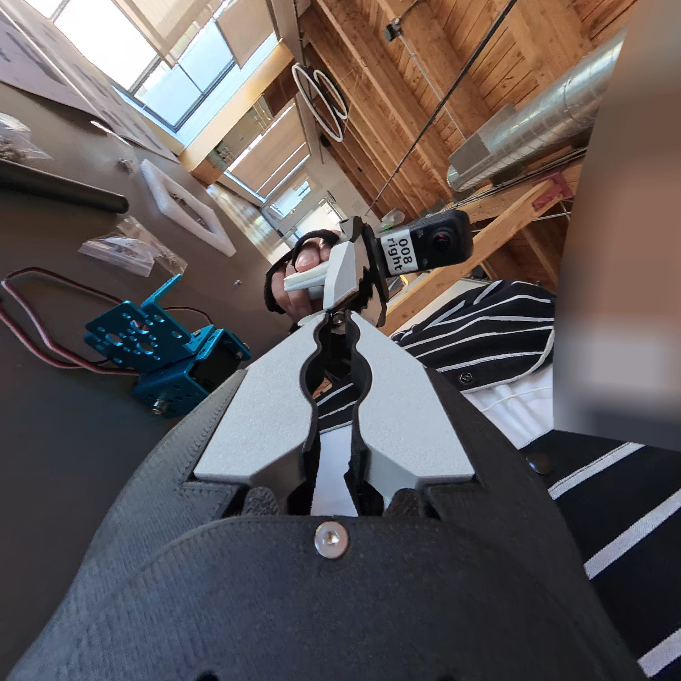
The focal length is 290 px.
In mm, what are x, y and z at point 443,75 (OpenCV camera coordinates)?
(1106, -2832, 3056)

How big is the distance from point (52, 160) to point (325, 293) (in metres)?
0.276

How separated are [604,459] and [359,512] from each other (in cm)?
16.6

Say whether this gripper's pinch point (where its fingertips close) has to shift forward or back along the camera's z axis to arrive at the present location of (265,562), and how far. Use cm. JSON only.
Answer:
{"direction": "back", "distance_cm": 10.5}

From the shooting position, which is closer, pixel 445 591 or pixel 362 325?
pixel 445 591

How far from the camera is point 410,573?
0.046 metres

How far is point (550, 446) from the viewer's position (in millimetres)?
207

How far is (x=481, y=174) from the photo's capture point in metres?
2.830

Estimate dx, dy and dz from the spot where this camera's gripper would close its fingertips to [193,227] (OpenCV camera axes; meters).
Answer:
(-0.196, -0.137, 0.230)

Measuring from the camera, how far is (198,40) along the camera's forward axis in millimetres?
4118

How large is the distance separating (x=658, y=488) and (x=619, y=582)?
0.194ft

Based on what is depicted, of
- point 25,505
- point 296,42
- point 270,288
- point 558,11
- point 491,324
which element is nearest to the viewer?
point 25,505

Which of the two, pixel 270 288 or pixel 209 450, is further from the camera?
pixel 270 288

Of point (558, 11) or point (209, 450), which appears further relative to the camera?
point (558, 11)

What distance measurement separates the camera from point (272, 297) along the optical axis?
0.859 ft

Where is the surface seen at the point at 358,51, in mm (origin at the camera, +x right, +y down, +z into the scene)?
(254, -4017, 3973)

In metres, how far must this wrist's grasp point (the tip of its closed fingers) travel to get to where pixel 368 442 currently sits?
0.091

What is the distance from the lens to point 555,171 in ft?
7.431

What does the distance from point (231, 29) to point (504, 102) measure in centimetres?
412.2

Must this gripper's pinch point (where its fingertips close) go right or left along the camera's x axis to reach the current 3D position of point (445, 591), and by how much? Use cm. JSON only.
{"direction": "right", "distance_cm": 1.7}

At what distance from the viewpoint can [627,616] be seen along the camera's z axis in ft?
0.452

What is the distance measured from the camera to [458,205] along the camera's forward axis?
422.9 cm

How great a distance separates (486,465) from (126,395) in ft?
0.557

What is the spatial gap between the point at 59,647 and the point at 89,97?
2.023ft

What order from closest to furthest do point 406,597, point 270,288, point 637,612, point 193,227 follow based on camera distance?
point 406,597 → point 637,612 → point 270,288 → point 193,227

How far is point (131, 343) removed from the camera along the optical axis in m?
0.140

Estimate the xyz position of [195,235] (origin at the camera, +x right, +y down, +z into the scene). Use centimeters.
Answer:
(-19.8, -14.4, 39.2)
